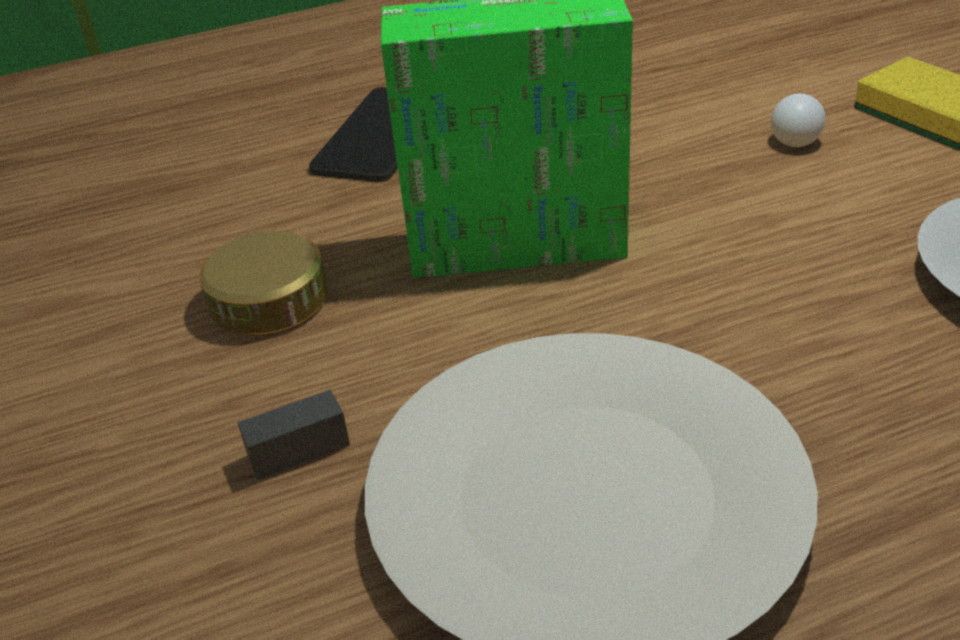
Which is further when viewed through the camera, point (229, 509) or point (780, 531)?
point (229, 509)

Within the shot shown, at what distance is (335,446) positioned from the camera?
61.4 cm

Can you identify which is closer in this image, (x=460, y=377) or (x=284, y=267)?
(x=460, y=377)

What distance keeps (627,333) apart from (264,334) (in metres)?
0.246

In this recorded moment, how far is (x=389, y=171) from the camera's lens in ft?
2.816

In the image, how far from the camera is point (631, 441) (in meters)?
0.600

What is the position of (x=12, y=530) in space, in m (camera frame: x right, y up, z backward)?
(-0.265, -0.119, -0.585)

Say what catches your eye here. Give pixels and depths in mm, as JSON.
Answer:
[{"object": "can", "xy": [263, 282], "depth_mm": 698}, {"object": "ball", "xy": [798, 120], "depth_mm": 828}]

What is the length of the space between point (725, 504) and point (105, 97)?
76.1 centimetres

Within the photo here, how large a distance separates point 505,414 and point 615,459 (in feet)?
0.241

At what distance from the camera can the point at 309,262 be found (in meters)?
0.712

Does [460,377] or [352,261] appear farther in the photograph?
[352,261]

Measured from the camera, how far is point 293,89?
3.317 ft

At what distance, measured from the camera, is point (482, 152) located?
2.259 feet

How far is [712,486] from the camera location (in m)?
0.569

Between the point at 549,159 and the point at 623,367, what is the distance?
15.5 centimetres

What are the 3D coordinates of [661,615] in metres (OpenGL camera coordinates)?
(0.087, -0.142, -0.498)

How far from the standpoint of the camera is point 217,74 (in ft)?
3.449
